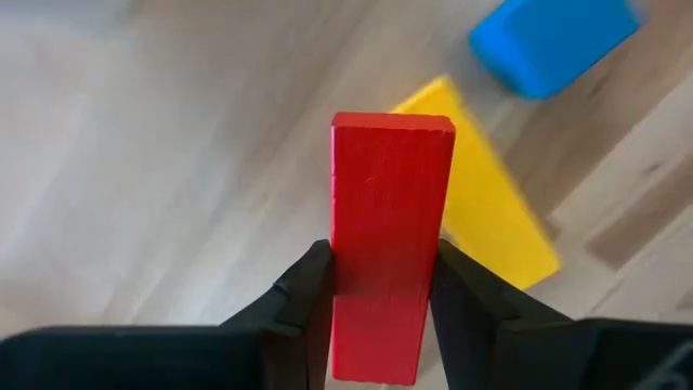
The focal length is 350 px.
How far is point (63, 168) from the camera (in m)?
0.148
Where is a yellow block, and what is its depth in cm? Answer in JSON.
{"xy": [493, 211], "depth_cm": 13.6}
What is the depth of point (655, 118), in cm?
14.3
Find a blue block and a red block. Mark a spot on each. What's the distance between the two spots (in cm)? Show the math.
Blue block: pixel (552, 39), depth ~ 10.7 cm
Red block: pixel (387, 238), depth ~ 9.1 cm
Difference in the image plane ~ 8.0 cm
Depth difference = 10.7 - 9.1 = 1.6 cm
Straight-line distance = sqrt(difference in the image plane**2 + depth difference**2) = sqrt(8.0**2 + 1.6**2) = 8.2 cm
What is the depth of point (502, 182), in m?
0.132
